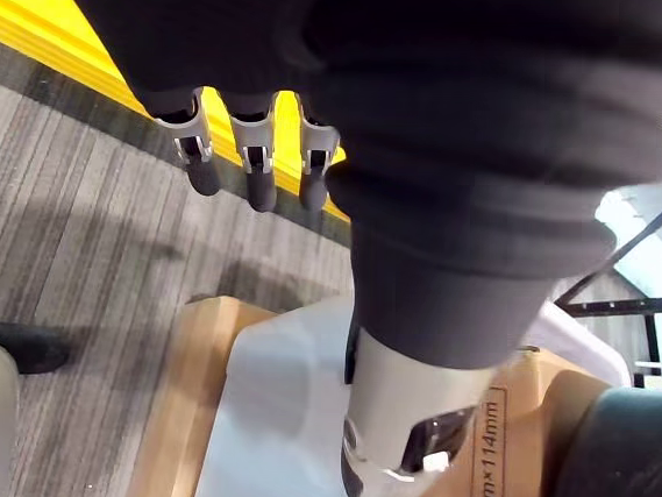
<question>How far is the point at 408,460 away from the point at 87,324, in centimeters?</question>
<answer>55.0cm</answer>
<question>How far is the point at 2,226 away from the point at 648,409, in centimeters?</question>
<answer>65.2cm</answer>
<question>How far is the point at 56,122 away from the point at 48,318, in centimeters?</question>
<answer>28.5cm</answer>
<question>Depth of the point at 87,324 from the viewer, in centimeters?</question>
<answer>49.4cm</answer>
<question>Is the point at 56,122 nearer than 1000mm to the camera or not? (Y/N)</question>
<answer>Y</answer>
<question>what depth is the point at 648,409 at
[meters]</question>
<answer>0.133m</answer>
